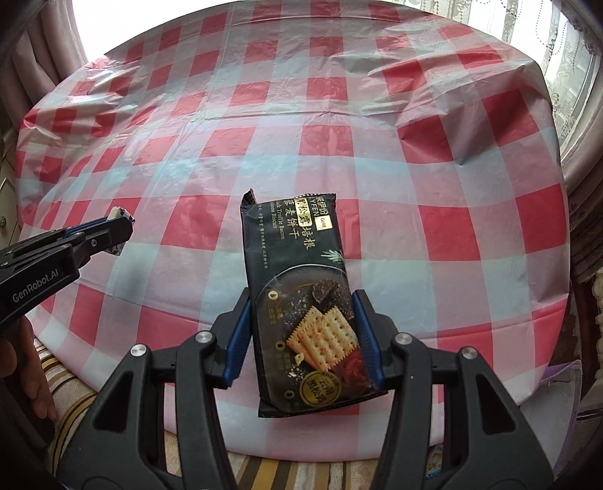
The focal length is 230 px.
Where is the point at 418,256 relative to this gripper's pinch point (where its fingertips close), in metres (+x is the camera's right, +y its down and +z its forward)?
(0.087, -0.019, 0.036)

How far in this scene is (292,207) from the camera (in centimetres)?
13.7

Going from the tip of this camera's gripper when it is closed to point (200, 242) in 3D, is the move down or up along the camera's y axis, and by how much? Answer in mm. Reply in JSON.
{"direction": "up", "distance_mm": 29}

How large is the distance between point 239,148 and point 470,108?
25.5 cm

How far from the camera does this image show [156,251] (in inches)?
6.80

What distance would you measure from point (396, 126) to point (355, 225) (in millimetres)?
152

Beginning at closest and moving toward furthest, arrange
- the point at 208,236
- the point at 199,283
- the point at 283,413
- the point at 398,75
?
the point at 283,413, the point at 199,283, the point at 208,236, the point at 398,75

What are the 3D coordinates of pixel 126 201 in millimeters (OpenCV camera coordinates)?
(-203, -37, 206)

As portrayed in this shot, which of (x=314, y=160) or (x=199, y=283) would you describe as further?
(x=314, y=160)

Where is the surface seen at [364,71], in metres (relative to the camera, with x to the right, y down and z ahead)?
(0.088, -0.240, 0.274)

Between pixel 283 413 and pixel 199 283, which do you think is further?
pixel 199 283

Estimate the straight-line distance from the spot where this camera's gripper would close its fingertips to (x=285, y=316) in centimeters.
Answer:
2.6

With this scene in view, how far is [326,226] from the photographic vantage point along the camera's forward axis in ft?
0.43

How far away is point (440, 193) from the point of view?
0.640ft

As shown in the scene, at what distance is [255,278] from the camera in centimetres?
11.4

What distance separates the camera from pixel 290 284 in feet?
0.37

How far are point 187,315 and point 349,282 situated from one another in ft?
0.39

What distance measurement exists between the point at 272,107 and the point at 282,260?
240 millimetres

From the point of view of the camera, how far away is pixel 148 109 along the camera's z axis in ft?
1.04

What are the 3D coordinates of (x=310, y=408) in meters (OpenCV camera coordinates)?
(0.003, 0.079, 0.083)

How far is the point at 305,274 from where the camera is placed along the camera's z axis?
116 mm

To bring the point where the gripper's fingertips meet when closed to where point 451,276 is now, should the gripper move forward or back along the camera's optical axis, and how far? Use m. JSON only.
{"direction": "forward", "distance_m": 0.026}

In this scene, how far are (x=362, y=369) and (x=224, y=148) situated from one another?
24.4cm

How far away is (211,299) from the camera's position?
15.3cm

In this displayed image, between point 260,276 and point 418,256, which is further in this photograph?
point 418,256

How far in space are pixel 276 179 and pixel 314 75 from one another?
203 mm

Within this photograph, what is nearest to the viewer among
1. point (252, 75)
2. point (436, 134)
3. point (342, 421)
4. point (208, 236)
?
point (342, 421)
